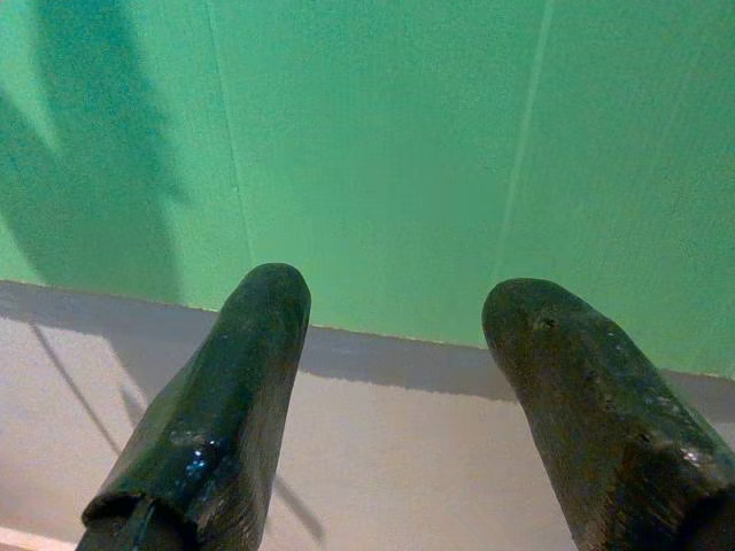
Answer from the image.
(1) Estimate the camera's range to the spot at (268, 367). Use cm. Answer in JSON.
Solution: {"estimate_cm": 6.8}
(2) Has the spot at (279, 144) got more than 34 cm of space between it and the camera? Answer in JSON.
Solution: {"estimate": false}
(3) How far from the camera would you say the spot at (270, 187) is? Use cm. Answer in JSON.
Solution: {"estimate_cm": 20.9}
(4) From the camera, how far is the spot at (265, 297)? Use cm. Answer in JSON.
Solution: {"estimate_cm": 8.2}
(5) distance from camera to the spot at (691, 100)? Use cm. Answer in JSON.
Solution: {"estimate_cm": 15.9}
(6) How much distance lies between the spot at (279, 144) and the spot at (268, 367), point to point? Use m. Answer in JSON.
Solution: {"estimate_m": 0.147}
